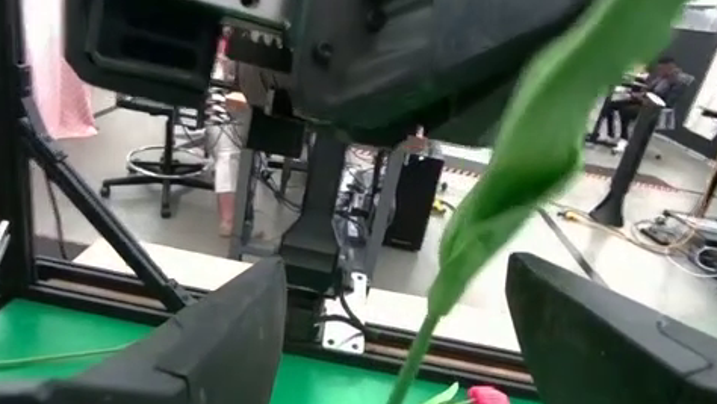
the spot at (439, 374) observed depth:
0.61 metres
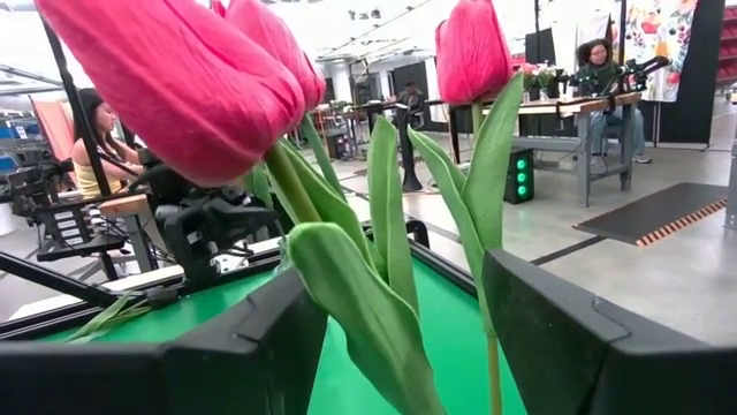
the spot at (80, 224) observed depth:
1.76 metres
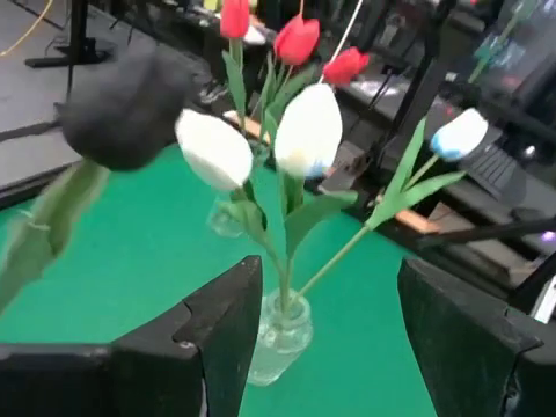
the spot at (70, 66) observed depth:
2.52 metres
